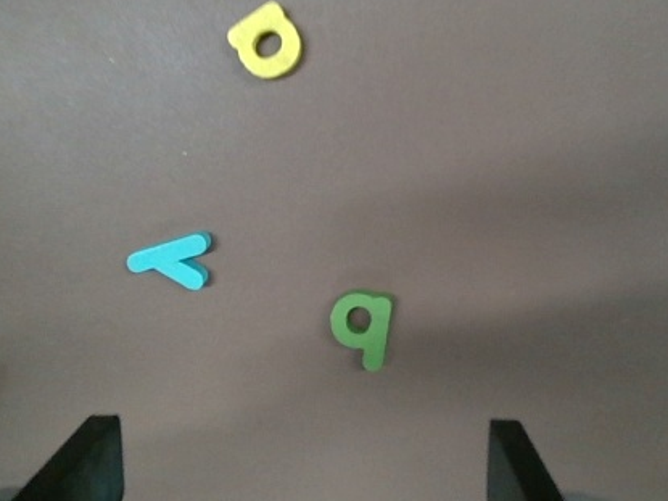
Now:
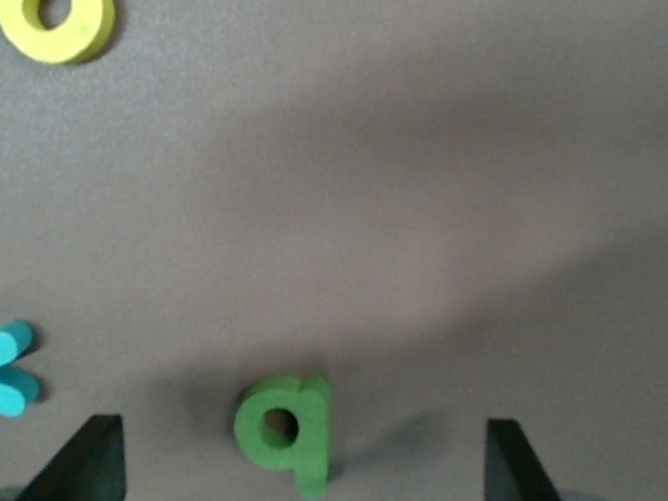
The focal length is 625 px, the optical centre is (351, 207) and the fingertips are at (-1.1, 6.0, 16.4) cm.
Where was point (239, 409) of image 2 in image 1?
[335, 305]
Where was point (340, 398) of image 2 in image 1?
[398, 309]
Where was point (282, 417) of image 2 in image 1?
[361, 312]
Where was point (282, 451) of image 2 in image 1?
[358, 335]
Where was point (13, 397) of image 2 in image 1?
[196, 277]
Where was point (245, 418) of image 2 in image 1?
[338, 311]
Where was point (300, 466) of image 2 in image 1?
[367, 348]
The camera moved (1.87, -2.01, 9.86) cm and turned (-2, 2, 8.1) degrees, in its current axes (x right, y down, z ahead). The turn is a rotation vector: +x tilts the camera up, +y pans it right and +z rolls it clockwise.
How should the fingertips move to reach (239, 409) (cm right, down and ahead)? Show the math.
Match in image 1: (335, 305)
Lens distortion: small
Without the rotation = (335, 305) rotated by (2, -2, -8.1) degrees = (326, 286)
Parallax in y = 286 - 409 = -123 px
Pixels from centre = 286 - 207 = 79 px
Depth = (focal length * move down - pixels from centre * move ahead) / parallax = (625 * (-2.01) - 79 * 9.86) / (-123) = (-1256.25 - 778.94) / (-123) = -2035.19 / (-123) = 16.5 cm
Right of the camera = (x - centre x) * depth / focal length = (239 - 351) * 16.5 / 625 = -3.0 cm
Down from the camera = (y - centre y) * depth / focal length = (409 - 207) * 16.5 / 625 = 5.3 cm
Offset = (right, down, depth) - fingertips = (-3.0, 5.3, 16.5) - (-1.1, 6.0, 16.4) = (-1.9, -0.7, 0.1) cm
If I closed now, would that point be between the fingertips? yes
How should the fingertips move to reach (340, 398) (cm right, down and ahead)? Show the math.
Match in image 1: (398, 309)
Lens distortion: small
Without the rotation = (398, 309) rotated by (2, -2, -8.1) degrees = (388, 281)
Parallax in y = 281 - 398 = -117 px
Pixels from centre = 281 - 207 = 74 px
Depth = (focal length * move down - pixels from centre * move ahead) / parallax = (625 * (-2.01) - 74 * 9.86) / (-117) = (-1256.25 - 729.64) / (-117) = -1985.89 / (-117) = 17.0 cm
Right of the camera = (x - centre x) * depth / focal length = (340 - 351) * 17.0 / 625 = -0.3 cm
Down from the camera = (y - centre y) * depth / focal length = (398 - 207) * 17.0 / 625 = 5.2 cm
Offset = (right, down, depth) - fingertips = (-0.3, 5.2, 17.0) - (-1.1, 6.0, 16.4) = (0.8, -0.8, 0.6) cm
If I closed now, would that point be between the fingertips? maybe
